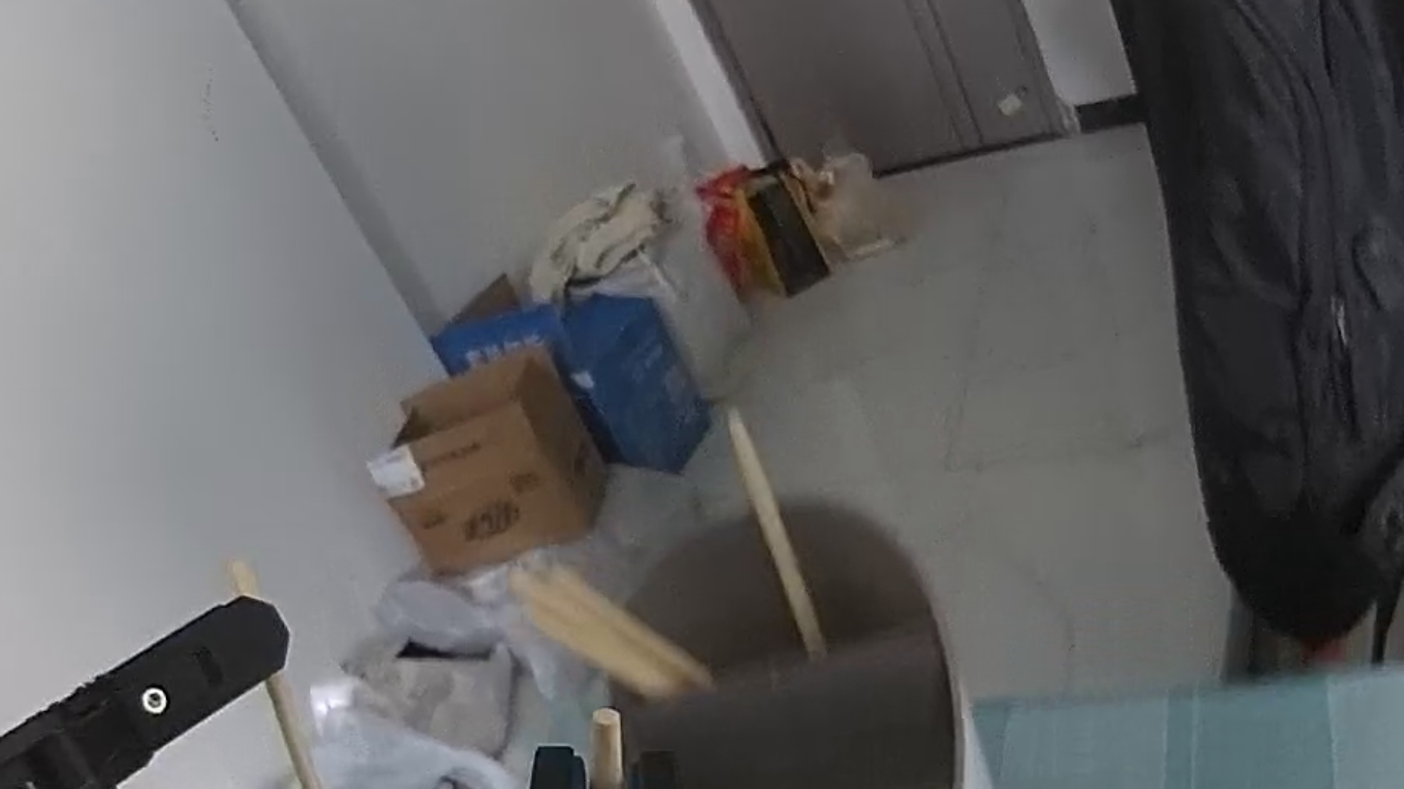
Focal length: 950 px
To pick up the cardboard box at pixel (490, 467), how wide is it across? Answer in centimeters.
29 centimeters
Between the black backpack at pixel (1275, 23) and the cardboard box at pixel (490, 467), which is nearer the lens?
the black backpack
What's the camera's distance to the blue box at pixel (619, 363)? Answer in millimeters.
1448 millimeters
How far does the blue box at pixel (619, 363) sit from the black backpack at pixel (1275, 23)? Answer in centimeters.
120 centimeters
